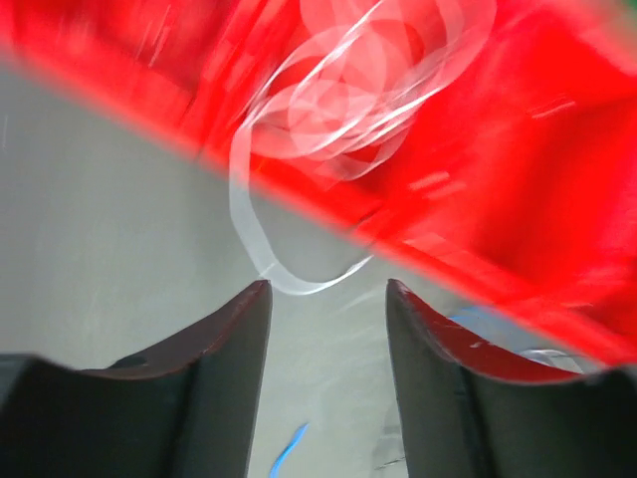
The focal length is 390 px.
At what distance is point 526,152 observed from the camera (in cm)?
31.8

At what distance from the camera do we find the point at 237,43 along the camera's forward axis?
19.4 centimetres

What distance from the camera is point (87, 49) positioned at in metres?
0.22

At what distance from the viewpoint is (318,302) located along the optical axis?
290mm

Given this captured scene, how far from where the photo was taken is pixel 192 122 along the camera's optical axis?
0.703ft

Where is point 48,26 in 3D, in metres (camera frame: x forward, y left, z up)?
(0.215, 0.154, 0.119)

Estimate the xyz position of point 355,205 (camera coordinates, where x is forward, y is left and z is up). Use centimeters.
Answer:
(24.8, -2.0, 2.2)

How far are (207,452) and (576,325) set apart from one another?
0.970 ft

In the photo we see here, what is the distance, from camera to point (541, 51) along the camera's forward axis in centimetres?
25.3

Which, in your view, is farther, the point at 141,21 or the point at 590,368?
the point at 590,368

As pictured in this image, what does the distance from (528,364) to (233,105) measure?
0.18m

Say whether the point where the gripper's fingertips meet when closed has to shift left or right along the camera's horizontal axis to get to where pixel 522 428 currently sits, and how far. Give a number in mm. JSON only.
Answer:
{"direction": "right", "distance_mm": 25}

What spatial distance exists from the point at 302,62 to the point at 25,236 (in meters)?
0.22

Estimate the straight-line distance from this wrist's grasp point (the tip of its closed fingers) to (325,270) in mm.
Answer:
141

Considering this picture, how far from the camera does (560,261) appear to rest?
25.0cm

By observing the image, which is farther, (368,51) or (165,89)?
(368,51)

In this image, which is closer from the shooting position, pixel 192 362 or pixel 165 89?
pixel 192 362

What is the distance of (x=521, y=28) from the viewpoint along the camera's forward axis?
23.9cm

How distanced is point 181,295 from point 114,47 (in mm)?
168

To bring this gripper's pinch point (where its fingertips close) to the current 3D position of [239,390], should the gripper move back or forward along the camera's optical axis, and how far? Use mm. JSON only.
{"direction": "back", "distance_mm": 50}

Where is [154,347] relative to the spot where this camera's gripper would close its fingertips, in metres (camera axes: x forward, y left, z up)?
(-0.064, 0.038, -0.005)

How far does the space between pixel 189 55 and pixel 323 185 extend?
12.7 centimetres

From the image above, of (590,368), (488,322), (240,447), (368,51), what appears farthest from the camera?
(590,368)

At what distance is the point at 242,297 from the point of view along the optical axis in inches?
4.86

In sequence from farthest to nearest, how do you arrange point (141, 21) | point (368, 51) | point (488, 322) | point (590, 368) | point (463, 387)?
point (590, 368) > point (488, 322) > point (368, 51) > point (141, 21) > point (463, 387)

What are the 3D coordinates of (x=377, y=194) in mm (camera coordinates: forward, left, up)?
(254, -35, 29)

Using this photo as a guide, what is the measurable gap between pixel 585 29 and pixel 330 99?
0.16 m
